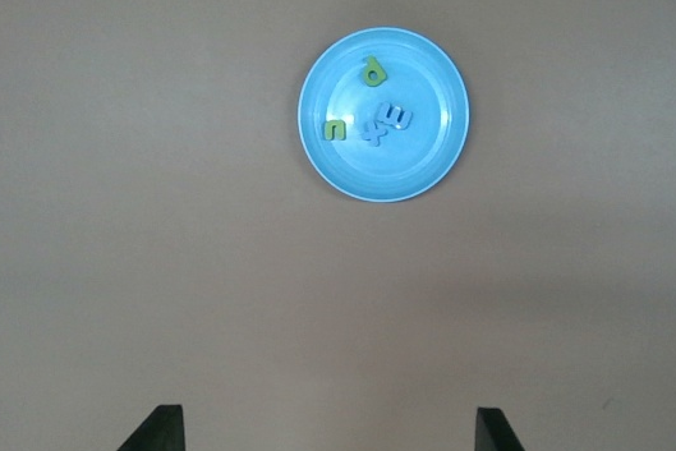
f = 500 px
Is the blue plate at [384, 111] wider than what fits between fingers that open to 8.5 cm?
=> Yes.
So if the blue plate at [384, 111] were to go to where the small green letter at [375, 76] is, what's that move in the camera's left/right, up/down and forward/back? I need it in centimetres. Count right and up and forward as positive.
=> [-1.1, 4.1, -0.8]
